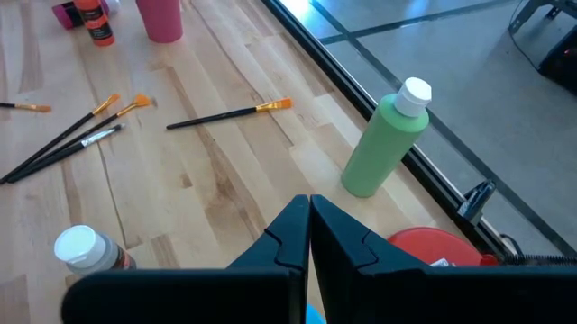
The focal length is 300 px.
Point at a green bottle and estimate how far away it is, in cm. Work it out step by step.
Location: (383, 143)
Opposite edges: (369, 122), (406, 152)
Size in pixels = sqrt((406 - 369)**2 + (152 - 122)**2) = 48 px
Actual size ~ 4.8 cm
Depth = focal length * actual size / size in pixels = 300 * 4.8 / 48 = 30.0 cm
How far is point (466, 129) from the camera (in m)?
1.679
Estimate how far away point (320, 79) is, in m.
0.493
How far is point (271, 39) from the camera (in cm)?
54.1
